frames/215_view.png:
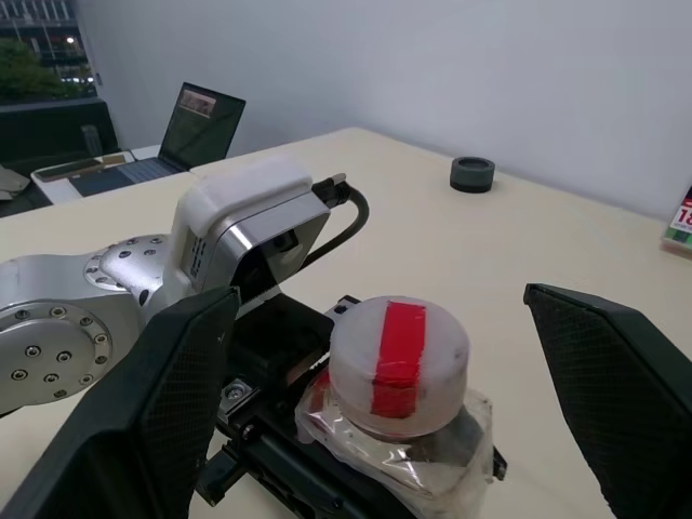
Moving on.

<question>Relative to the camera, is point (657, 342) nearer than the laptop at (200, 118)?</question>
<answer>Yes.</answer>
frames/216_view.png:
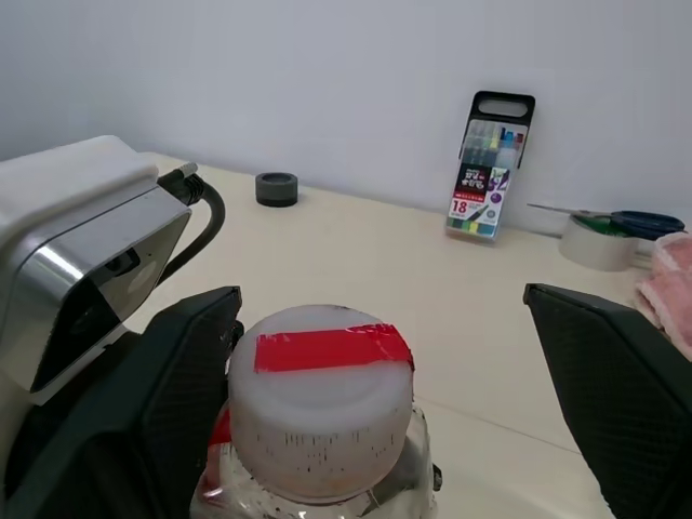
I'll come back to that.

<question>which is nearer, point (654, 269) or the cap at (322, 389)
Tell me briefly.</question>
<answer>The cap at (322, 389), it seems.</answer>
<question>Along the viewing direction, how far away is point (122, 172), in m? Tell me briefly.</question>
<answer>About 0.107 meters from the camera.</answer>
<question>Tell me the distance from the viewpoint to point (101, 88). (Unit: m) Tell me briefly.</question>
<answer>Maybe 0.854 meters.</answer>
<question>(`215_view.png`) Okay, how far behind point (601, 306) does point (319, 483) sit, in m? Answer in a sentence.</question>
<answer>That's about 0.067 meters.</answer>
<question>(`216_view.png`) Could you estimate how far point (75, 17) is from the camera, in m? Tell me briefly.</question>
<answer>0.812 meters.</answer>
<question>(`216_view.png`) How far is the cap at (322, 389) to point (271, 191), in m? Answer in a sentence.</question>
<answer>They're about 0.582 meters apart.</answer>
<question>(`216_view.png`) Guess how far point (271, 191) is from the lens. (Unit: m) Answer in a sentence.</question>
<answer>The depth is 0.641 meters.</answer>
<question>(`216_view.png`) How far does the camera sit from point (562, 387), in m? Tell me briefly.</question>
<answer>Depth: 0.086 meters.</answer>
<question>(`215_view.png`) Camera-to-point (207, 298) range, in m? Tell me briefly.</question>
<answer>Estimated at 0.089 meters.</answer>
